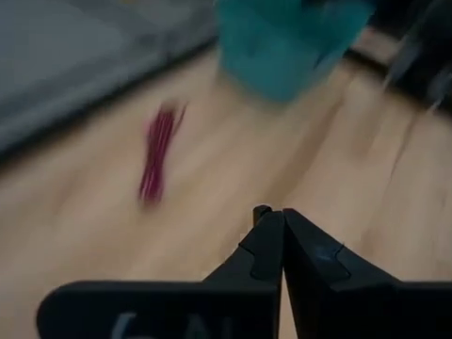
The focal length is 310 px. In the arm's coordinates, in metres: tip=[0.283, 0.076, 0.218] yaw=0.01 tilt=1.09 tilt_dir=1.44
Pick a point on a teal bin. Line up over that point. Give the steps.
Teal bin: pixel (291, 64)
Going straight down, the gripper lands: below the image
Gap right in the image: about 0.069 m
Gap up in the image: about 0.346 m
Image right, in the arm's axes = (cos(yaw), sin(yaw)) = (cos(0.01), sin(0.01)) = (1.000, 0.010)
Image up, in the arm's axes = (-sin(yaw), cos(yaw)) = (-0.010, 1.000)
Move = gap right * image right + gap up * image up = 0.069 * (1.000, 0.010) + 0.346 * (-0.010, 1.000) = (0.066, 0.347) m
New position = tip + move = (0.283, 0.076) + (0.066, 0.347) = (0.349, 0.423) m
Length of the move = sqrt(0.066^2 + 0.347^2) = 0.353 m
Lined up to begin with (within 0.02 m)? 0.353 >= 0.02, so no
